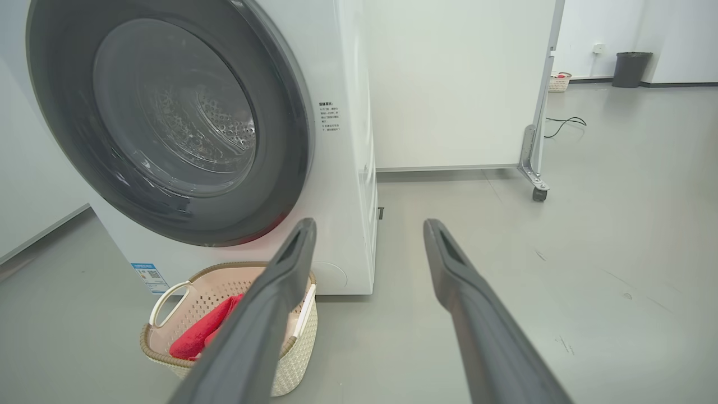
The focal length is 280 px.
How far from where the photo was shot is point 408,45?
2.860ft

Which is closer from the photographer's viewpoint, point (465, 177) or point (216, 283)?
point (216, 283)

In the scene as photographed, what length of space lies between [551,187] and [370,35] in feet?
2.759

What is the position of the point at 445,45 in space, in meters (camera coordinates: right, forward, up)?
(0.277, 0.859, 0.561)

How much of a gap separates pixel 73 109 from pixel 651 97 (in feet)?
10.659

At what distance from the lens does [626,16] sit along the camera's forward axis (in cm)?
237.8

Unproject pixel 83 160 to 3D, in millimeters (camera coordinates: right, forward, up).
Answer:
(-494, 477, 112)

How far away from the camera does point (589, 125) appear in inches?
61.18

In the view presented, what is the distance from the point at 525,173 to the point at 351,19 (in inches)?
33.42

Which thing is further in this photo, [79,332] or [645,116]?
[645,116]

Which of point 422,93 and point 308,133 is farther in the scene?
point 422,93

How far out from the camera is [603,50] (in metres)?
2.577

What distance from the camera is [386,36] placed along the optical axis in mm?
867

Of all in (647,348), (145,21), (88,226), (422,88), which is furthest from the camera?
(88,226)

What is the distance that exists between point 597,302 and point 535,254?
182 mm

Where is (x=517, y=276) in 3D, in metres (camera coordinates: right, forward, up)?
(0.400, 0.680, -0.136)

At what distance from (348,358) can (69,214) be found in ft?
4.333

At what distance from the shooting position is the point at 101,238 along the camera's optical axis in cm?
103.1

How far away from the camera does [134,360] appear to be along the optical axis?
584mm

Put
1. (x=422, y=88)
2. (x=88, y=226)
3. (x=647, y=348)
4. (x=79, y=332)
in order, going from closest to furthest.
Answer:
1. (x=647, y=348)
2. (x=79, y=332)
3. (x=422, y=88)
4. (x=88, y=226)

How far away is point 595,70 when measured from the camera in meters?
2.681

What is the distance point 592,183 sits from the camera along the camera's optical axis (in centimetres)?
100.6

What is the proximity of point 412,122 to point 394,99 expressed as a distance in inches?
4.13
